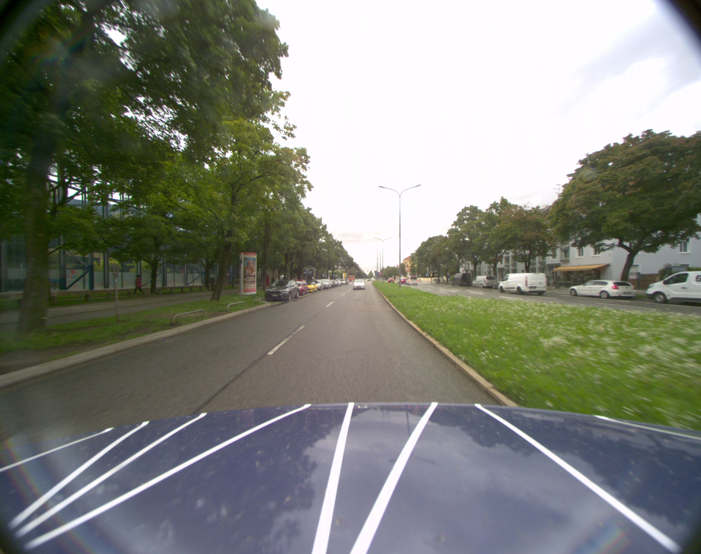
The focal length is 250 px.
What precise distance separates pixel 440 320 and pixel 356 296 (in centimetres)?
1433

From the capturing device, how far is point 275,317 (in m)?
11.3

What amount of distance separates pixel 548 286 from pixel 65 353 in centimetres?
2681

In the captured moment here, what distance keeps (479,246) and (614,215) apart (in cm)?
2410

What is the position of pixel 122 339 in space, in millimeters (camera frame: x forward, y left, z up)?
(6879, 6424, -1659)

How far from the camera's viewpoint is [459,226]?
50986mm

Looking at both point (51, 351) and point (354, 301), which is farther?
point (354, 301)

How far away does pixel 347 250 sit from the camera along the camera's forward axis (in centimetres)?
7139

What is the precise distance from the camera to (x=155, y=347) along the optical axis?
6555mm

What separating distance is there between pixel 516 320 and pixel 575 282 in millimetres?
36607

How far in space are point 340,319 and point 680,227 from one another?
1103 inches

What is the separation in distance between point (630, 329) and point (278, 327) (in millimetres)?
9947

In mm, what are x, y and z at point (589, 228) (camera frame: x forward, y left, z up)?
(22333, -21592, 4609)

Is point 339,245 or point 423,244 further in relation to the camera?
point 423,244

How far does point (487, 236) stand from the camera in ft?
129

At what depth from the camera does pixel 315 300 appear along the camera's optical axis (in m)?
19.5

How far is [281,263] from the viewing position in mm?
45496

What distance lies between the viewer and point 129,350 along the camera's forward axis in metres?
5.94

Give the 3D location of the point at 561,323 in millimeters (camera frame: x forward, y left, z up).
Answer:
(6532, -5566, -1171)

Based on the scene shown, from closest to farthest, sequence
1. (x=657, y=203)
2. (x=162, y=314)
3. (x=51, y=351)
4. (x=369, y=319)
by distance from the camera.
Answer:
1. (x=51, y=351)
2. (x=369, y=319)
3. (x=162, y=314)
4. (x=657, y=203)

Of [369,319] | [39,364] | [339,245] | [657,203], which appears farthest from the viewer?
[339,245]

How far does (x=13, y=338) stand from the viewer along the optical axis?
6.11 meters

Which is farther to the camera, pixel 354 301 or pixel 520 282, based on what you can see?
pixel 520 282
